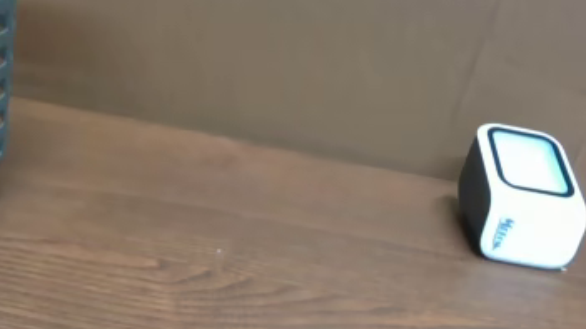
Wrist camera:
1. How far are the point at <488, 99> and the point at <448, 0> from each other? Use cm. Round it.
11cm.
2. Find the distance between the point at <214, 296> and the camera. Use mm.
369mm.
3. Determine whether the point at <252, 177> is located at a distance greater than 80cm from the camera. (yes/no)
No.
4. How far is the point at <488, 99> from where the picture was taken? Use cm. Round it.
60cm.
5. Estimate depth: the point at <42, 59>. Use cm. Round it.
61cm.
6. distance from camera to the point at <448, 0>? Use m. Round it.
0.56m.
